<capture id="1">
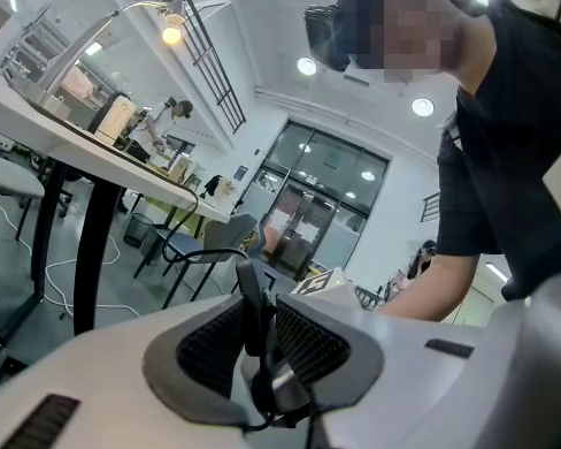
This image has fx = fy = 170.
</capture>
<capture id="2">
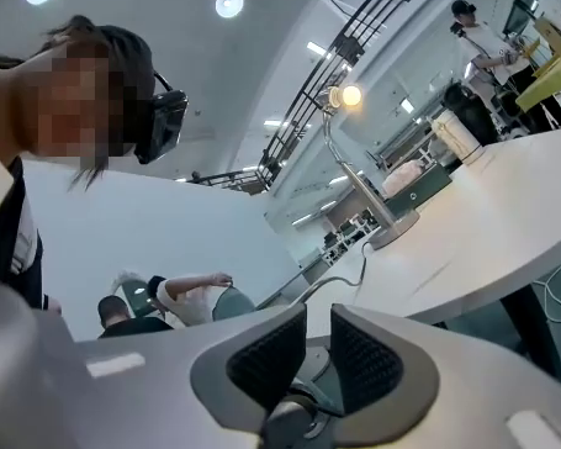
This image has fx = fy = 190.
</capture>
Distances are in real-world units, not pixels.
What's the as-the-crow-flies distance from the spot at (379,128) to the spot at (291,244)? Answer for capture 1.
13.6 ft
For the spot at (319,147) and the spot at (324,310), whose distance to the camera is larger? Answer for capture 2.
the spot at (319,147)
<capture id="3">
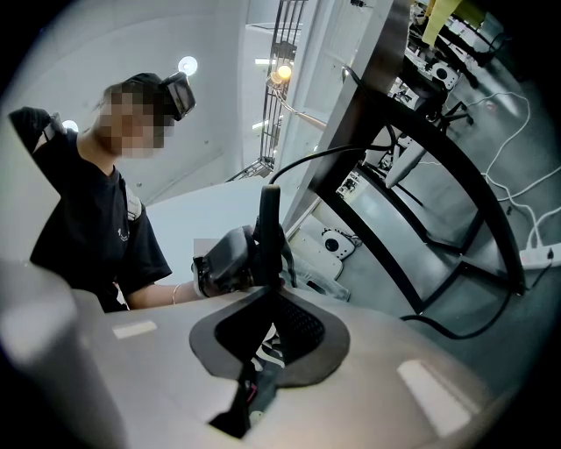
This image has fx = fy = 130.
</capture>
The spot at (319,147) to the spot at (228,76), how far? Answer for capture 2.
10.6 ft
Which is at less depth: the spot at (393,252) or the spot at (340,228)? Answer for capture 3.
the spot at (393,252)
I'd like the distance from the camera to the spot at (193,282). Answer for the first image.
4.8 ft
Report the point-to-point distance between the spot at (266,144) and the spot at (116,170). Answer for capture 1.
16.9 ft
